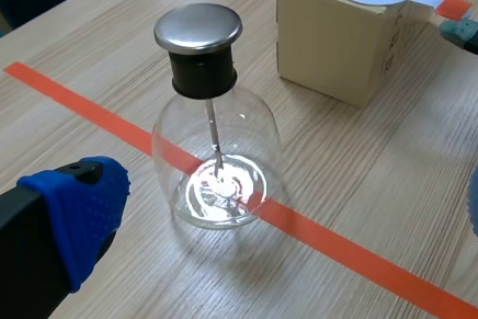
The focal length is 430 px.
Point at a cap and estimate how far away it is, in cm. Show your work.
Location: (197, 33)
Endpoints: (198, 3), (198, 99)
Size in pixels = 99 - 3 = 96 px
Actual size: about 5.5 cm
Distance = focal length * actual size / size in pixels = 430 * 5.5 / 96 = 24.6 cm
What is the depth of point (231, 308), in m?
0.293
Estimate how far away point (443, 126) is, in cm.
38.9
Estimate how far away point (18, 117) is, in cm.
42.8
